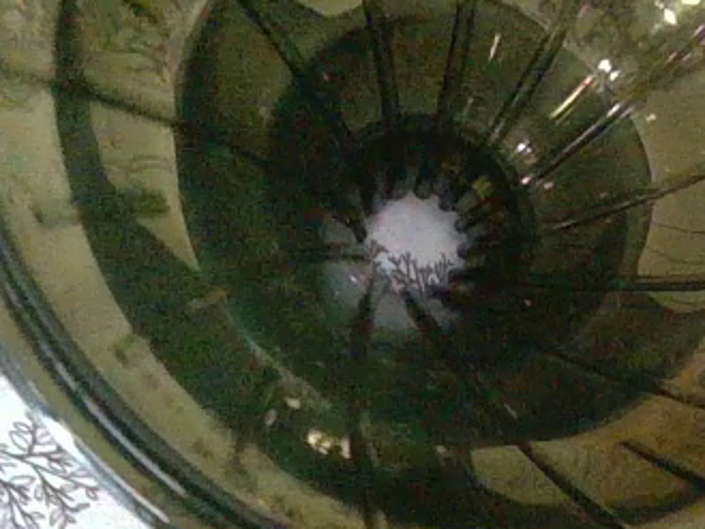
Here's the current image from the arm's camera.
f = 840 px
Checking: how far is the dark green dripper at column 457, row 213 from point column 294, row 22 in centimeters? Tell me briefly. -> Straight line: 4.0 cm.
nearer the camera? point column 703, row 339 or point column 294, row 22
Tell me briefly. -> Point column 703, row 339, I think.
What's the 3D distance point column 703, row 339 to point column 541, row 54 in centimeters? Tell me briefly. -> Estimated: 4.9 cm.
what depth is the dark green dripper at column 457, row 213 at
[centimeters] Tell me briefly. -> Roughly 13.9 cm.
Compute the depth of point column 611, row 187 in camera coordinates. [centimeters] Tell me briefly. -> It's about 12.1 cm away.
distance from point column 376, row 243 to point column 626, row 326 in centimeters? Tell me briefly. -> The distance is about 4.7 cm.
